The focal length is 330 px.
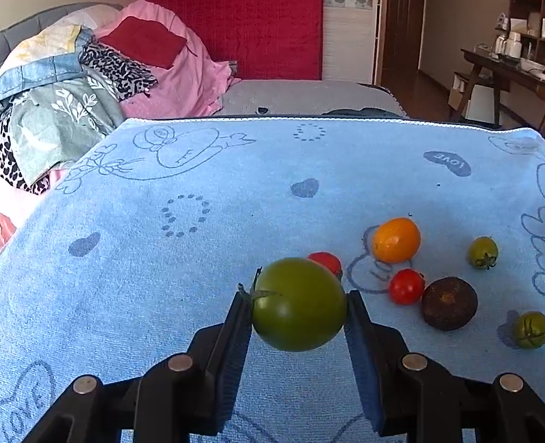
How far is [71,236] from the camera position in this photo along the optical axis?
0.943ft

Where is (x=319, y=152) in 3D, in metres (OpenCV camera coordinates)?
(0.061, -0.092, 0.423)

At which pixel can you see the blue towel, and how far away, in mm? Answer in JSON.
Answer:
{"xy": [193, 238], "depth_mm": 288}

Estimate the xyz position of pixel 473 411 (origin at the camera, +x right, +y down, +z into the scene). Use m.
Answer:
(0.047, 0.047, 0.058)

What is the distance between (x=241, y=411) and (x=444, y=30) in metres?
4.831

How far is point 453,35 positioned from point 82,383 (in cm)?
456.0

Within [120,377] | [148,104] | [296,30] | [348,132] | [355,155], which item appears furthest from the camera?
[296,30]

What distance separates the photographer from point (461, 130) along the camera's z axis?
1.638ft

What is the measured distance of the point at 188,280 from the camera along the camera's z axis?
247mm

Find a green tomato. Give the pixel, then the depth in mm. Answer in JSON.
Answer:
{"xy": [299, 302], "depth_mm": 102}

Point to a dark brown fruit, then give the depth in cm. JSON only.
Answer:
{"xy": [450, 304], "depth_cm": 19.6}

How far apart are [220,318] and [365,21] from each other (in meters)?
3.425

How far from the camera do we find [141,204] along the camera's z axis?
0.329m

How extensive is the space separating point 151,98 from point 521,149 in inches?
47.30

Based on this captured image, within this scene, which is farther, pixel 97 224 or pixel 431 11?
pixel 431 11

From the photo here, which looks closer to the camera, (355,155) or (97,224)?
(97,224)

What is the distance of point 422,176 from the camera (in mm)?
368

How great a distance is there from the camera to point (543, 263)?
238mm

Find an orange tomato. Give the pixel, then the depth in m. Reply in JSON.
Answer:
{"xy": [395, 239], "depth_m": 0.245}

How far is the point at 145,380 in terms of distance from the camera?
7.1cm

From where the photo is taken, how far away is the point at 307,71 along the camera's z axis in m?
2.805

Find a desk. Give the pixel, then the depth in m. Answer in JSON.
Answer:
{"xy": [513, 73], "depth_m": 1.428}
